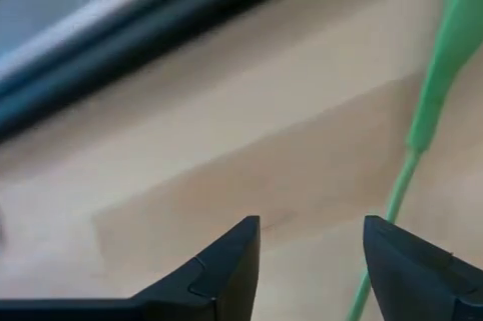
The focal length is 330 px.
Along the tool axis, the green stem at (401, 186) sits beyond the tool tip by 24 mm.
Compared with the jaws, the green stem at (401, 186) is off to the right.
